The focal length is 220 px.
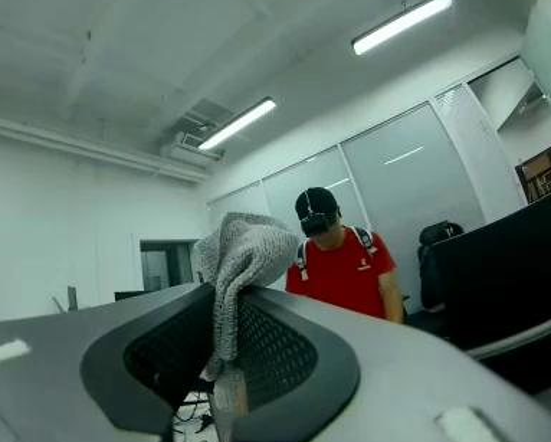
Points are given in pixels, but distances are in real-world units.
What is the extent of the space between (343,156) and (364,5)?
1.94 meters

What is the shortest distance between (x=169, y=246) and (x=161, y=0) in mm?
3474

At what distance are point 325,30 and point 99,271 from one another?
416.4 centimetres

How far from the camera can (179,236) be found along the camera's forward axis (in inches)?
129.27

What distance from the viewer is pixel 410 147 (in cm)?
218.0

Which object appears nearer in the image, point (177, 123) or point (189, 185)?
point (177, 123)

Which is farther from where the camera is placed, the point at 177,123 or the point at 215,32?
the point at 177,123

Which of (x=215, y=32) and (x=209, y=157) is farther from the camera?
(x=209, y=157)

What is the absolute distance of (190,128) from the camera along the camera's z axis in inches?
125.49

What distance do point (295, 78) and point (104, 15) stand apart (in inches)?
100.25

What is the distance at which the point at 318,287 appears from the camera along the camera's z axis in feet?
3.43

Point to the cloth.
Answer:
(238, 259)

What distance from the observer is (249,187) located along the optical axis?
3.21 meters

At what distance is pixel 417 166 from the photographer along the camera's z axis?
2156mm

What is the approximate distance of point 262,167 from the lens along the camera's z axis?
3099mm

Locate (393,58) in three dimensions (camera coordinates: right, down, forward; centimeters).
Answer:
(156.3, -188.7, 213.6)

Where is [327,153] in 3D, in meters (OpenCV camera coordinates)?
(0.665, -0.821, 2.640)

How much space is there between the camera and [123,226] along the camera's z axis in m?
2.48
